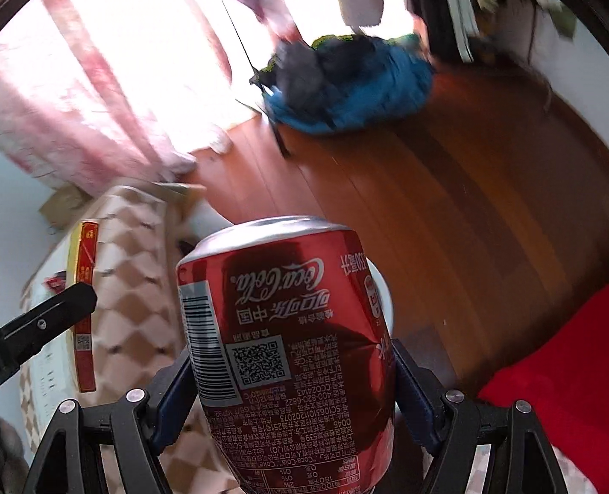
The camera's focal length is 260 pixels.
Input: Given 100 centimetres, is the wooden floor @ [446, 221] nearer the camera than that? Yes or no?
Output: Yes.
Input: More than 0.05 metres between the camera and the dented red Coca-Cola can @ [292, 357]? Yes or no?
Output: Yes.
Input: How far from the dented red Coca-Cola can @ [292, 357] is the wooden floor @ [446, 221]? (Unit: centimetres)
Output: 74.5 centimetres.
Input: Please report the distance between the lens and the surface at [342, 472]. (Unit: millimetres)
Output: 62 millimetres.
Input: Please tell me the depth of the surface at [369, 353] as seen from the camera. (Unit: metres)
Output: 0.071 metres.
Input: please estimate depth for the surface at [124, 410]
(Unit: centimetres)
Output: 5.5 centimetres.
